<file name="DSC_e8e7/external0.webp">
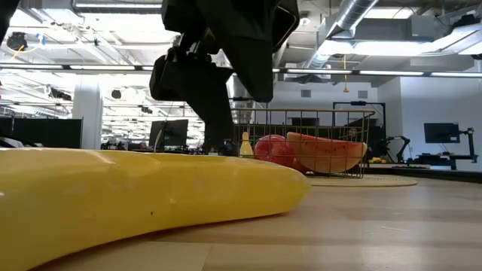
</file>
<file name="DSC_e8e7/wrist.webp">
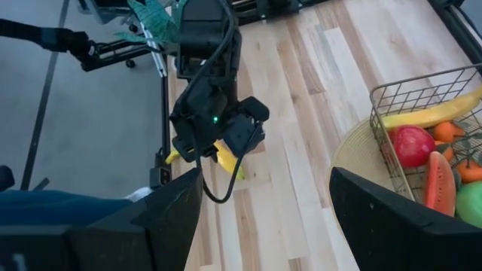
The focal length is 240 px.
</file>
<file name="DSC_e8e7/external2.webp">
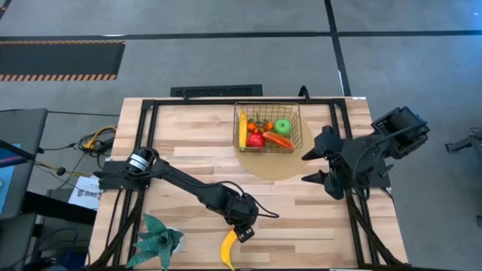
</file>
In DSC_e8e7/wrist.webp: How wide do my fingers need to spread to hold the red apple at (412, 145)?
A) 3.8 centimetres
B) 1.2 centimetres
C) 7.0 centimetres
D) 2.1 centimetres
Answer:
C) 7.0 centimetres
